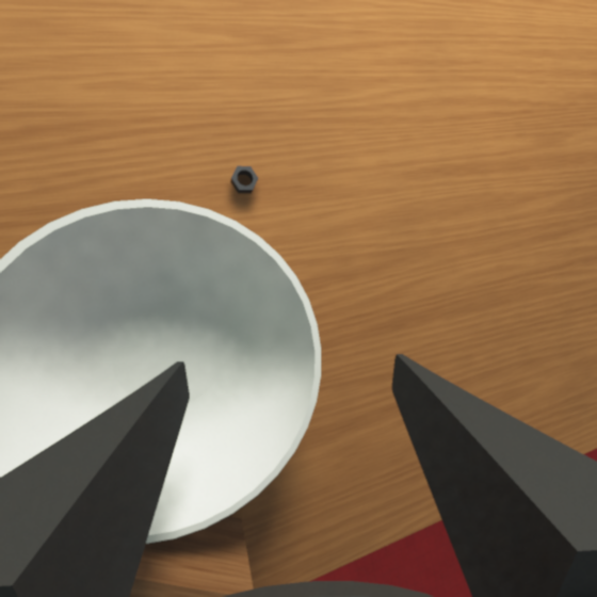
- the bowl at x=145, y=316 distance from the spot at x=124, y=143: 8.9 cm
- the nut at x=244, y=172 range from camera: 18.0 cm
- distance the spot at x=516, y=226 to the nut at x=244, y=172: 19.8 cm
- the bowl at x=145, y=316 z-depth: 16.5 cm
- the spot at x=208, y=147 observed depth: 17.9 cm
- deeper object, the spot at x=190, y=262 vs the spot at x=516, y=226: the spot at x=516, y=226
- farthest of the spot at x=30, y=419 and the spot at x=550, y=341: the spot at x=550, y=341
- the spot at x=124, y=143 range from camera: 16.7 cm
